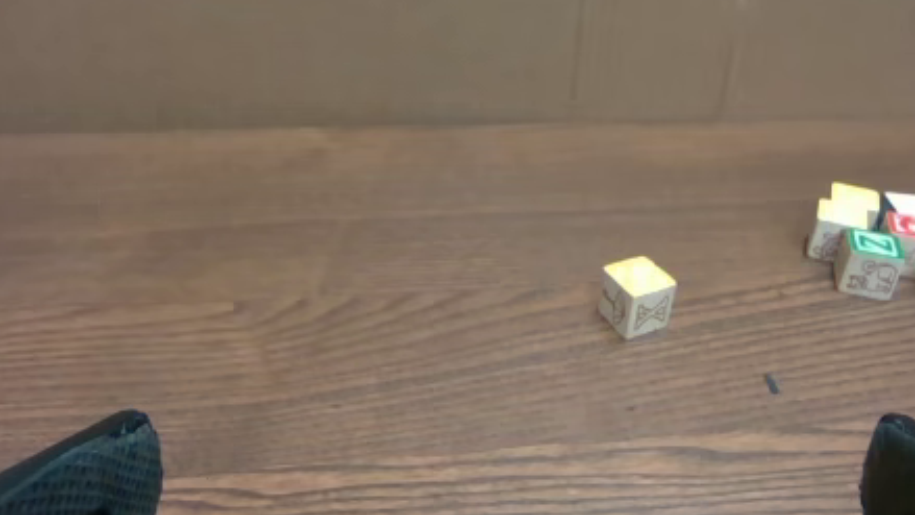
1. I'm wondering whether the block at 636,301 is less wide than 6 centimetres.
Yes.
